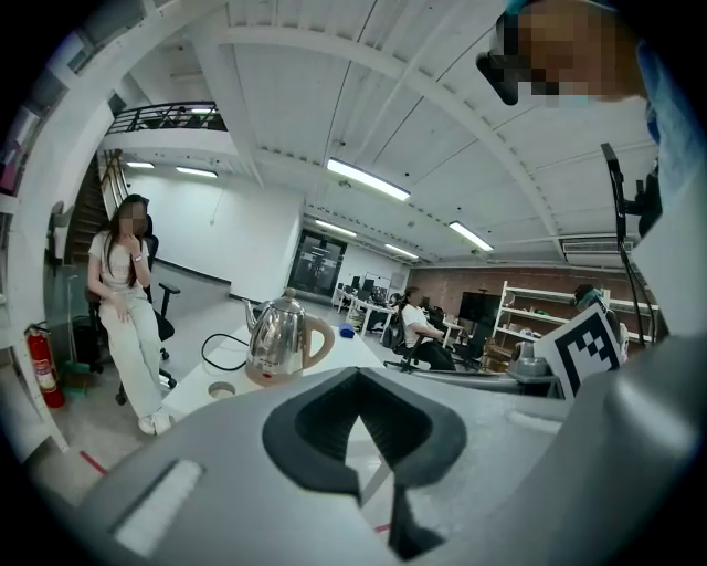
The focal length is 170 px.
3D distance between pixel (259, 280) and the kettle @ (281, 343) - 3.7 meters
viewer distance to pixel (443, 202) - 2.5 meters
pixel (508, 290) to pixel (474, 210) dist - 1.8 meters
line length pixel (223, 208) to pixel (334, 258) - 3.2 meters
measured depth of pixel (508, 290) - 2.7 meters
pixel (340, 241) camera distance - 4.9 meters
